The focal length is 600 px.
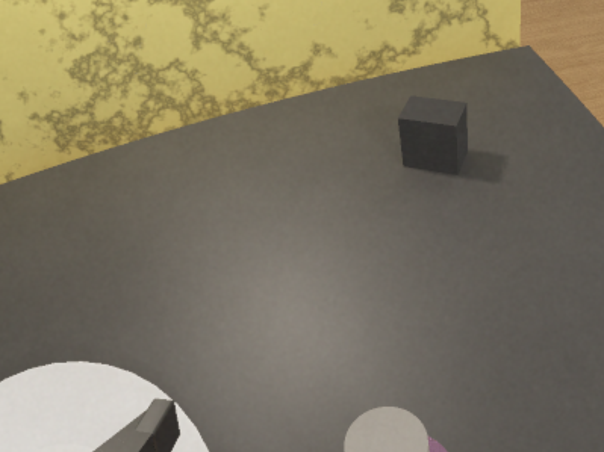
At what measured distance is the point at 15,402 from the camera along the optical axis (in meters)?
0.404

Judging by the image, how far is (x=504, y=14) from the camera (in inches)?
25.44

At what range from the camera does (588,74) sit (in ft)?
5.194

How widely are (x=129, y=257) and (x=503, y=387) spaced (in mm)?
325

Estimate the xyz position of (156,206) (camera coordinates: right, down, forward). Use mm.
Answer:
(-136, -18, 551)

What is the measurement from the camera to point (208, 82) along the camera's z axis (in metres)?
0.659

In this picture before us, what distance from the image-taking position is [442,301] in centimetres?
41.1

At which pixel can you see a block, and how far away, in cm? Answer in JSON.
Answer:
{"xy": [433, 135], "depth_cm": 47.8}

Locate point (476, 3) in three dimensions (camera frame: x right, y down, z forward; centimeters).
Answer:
(19.2, -25.5, 63.3)

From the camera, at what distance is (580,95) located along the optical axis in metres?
1.518

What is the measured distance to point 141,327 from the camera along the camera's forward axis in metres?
0.453

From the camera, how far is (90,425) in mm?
389
